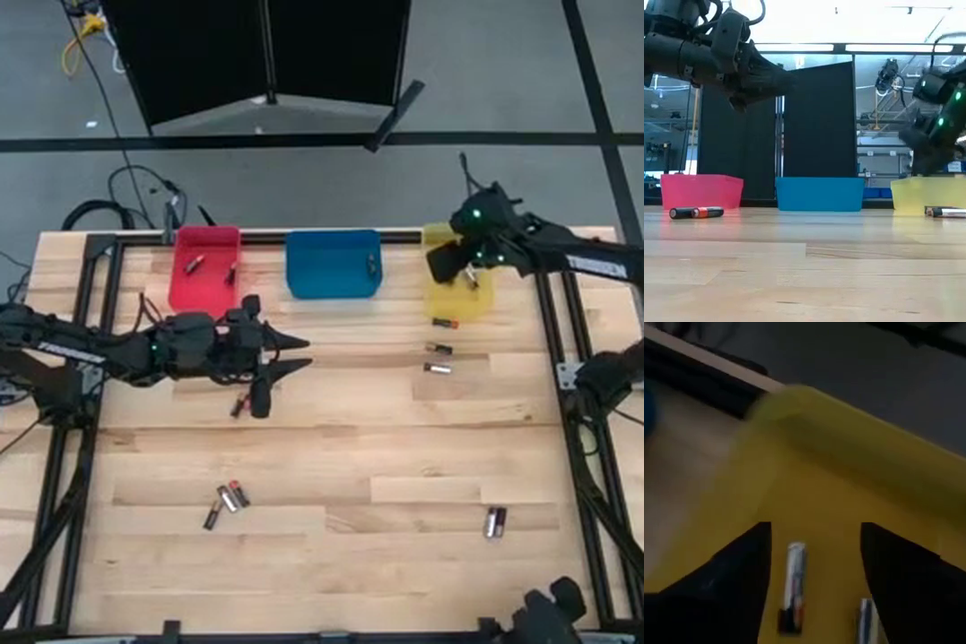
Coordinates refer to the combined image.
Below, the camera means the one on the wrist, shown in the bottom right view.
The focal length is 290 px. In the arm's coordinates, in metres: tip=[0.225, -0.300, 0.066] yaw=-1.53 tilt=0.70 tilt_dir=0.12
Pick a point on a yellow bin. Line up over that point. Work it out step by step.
Yellow bin: pixel (893, 456)
Going straight down, the gripper lands at: (814, 554)
Offset right in the picture ≈ 0.041 m
Offset up in the picture ≈ 0.044 m
Picture right, in the arm's axes = (cos(yaw), sin(yaw)) = (cos(-1.53), sin(-1.53)) = (0.041, -0.999)
Picture up, in the arm's axes = (-sin(yaw), cos(yaw)) = (0.999, 0.041)
Move = offset right × picture right + offset up × picture up = 0.041 × (0.041, -0.999) + 0.044 × (0.999, 0.041) = (0.046, -0.039) m
Target = tip + move = (0.225, -0.300) + (0.046, -0.039) = (0.271, -0.339) m
Distance to move = √(0.046² + (-0.039)²) = 0.060 m
Already lined up (within 0.02 m)? 0.060 ≥ 0.02, so no
